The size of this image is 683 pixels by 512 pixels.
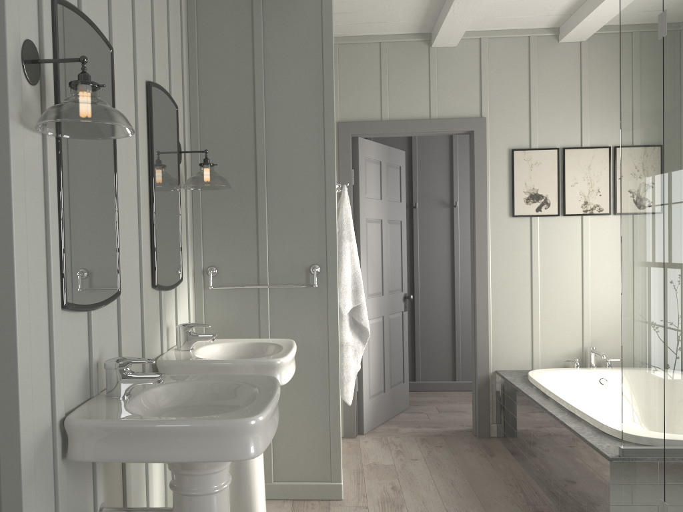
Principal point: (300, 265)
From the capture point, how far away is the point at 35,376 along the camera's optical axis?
1451mm

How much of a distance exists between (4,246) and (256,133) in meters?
1.89

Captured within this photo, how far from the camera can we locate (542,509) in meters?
2.96

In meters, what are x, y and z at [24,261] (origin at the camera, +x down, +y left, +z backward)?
(-0.01, 0.65, -1.39)

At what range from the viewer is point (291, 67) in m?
3.07

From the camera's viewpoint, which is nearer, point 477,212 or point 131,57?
point 131,57

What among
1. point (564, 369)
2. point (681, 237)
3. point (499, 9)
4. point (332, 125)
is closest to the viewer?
point (681, 237)

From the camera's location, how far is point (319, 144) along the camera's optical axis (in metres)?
3.07

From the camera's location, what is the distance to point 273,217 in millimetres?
3096

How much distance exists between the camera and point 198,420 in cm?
151

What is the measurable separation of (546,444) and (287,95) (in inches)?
89.9

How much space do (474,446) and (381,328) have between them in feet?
3.42

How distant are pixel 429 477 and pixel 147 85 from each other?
258 centimetres

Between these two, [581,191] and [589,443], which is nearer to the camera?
[589,443]

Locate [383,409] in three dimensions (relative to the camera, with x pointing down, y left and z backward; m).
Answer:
(1.09, -0.62, -4.43)

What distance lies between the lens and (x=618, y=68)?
3.96 metres

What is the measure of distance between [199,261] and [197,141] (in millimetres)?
630

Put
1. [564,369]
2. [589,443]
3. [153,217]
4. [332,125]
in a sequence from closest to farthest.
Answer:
[153,217], [589,443], [332,125], [564,369]

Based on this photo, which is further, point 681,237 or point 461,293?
point 461,293

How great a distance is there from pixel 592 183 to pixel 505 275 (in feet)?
2.77

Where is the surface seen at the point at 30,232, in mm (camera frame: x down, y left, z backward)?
(-81, 661, -1443)

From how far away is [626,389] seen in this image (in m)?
2.34

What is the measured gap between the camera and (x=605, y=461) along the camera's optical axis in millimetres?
2426
